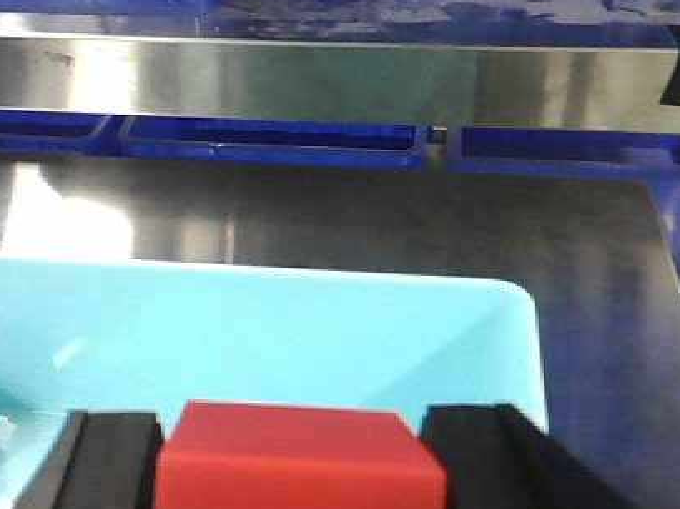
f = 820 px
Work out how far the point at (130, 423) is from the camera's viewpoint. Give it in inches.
4.0 inches
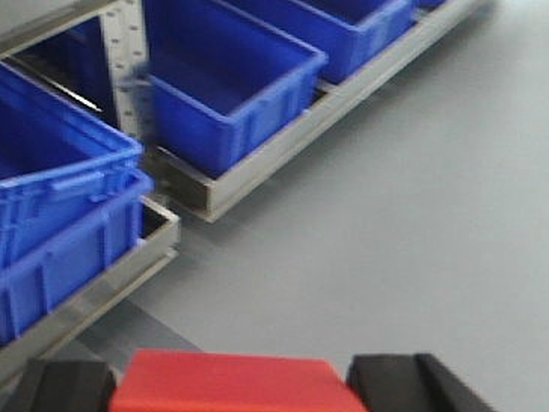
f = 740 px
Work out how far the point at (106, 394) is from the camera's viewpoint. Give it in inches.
4.2 inches
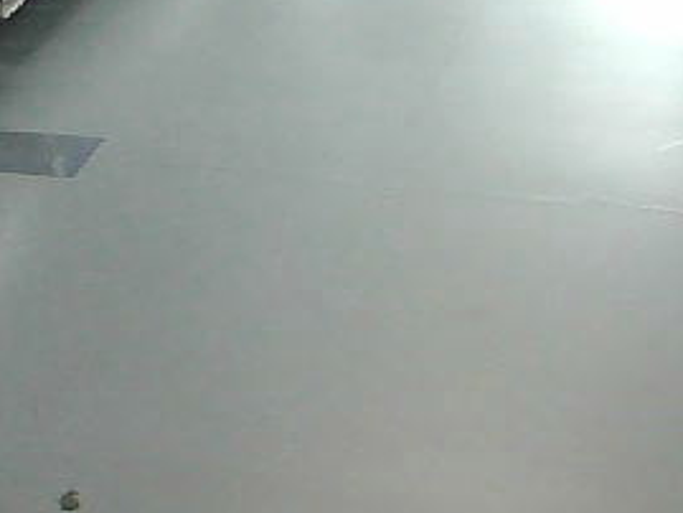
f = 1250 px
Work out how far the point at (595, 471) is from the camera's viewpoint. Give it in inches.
59.8 inches
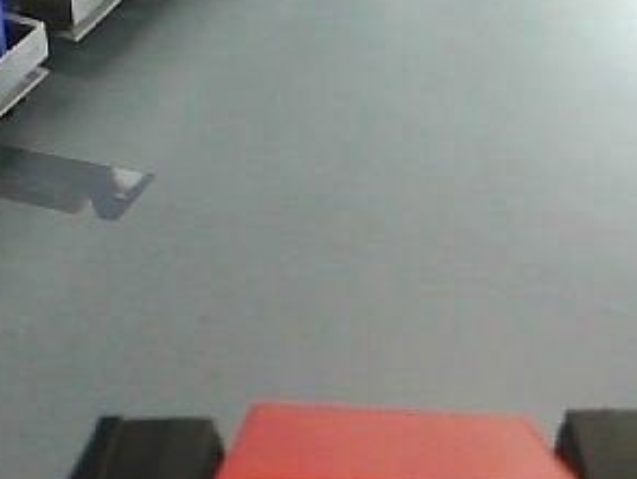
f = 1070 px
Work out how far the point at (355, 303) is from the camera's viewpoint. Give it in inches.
63.8 inches
